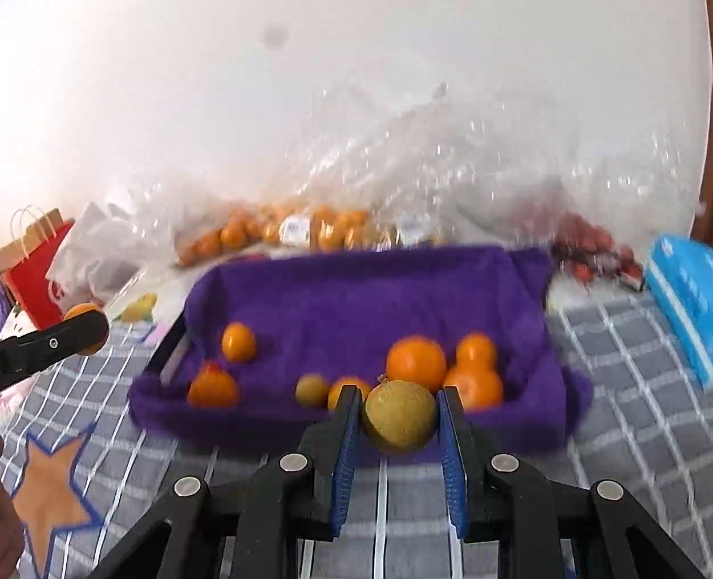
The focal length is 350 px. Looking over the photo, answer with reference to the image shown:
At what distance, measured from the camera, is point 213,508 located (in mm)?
65

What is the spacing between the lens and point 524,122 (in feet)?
1.300

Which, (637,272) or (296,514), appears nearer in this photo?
(296,514)

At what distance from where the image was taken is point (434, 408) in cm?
10.6

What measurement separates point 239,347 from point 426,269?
0.652 ft

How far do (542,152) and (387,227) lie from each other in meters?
0.241

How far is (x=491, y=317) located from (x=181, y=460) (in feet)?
0.943

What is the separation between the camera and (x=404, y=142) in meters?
0.414

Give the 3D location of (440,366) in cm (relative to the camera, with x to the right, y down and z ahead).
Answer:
(5.6, 5.1, 22.6)

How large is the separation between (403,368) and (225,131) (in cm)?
48.8

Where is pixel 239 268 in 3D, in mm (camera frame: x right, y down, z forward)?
(-136, -25, 390)

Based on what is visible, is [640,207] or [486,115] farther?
[486,115]

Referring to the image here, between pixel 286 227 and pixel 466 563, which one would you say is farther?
pixel 286 227

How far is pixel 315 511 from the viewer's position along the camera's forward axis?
6.5 cm

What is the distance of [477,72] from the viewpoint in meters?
0.382

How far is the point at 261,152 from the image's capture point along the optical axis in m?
0.517

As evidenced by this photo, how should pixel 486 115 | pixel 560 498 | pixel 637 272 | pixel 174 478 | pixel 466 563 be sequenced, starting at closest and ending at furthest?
pixel 560 498
pixel 466 563
pixel 174 478
pixel 637 272
pixel 486 115

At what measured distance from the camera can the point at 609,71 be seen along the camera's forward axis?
1.045ft

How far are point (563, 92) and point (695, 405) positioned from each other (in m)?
0.413

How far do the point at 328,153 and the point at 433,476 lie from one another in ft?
1.285

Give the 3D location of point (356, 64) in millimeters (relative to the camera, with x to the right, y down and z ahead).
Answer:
(-10, -311, 415)

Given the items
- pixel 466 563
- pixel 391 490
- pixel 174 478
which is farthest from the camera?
pixel 174 478

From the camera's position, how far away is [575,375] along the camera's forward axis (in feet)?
0.700
